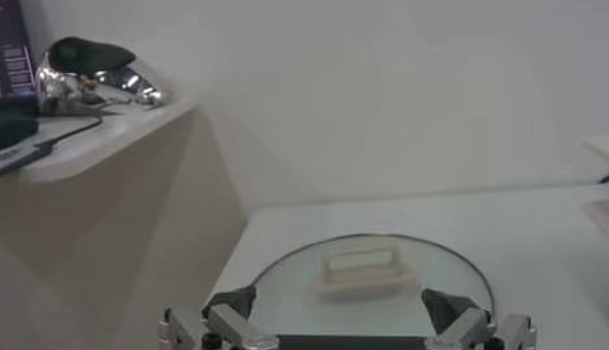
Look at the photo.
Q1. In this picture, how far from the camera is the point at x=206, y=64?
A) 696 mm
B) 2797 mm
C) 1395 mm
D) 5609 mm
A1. A)

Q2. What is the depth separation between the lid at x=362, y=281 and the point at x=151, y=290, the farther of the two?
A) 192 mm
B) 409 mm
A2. B)

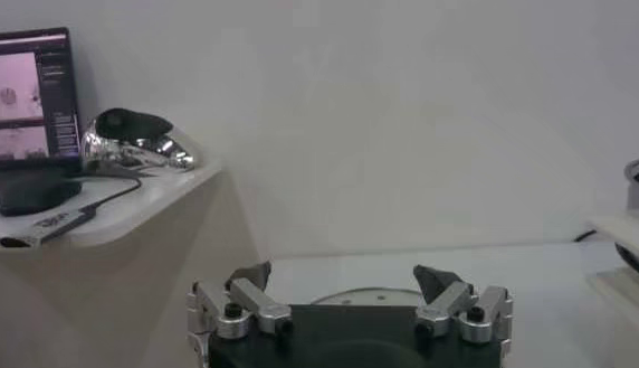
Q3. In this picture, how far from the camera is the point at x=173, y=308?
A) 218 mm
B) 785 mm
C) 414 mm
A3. B)

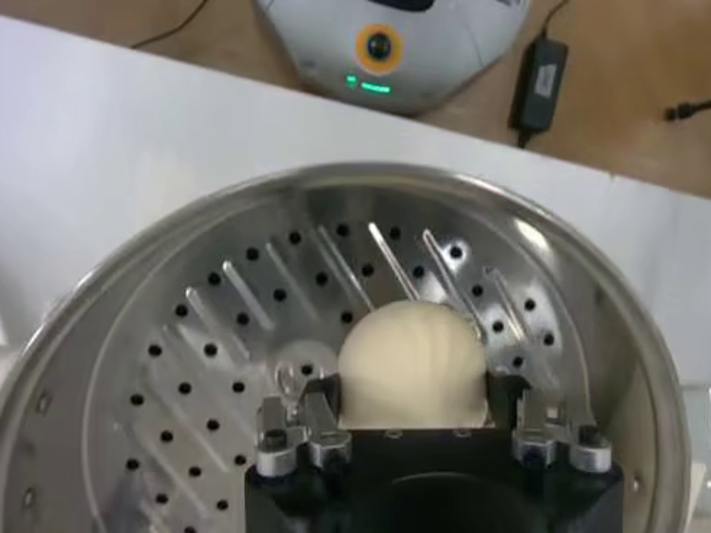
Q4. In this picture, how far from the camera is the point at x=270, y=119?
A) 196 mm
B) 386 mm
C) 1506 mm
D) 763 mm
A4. B)

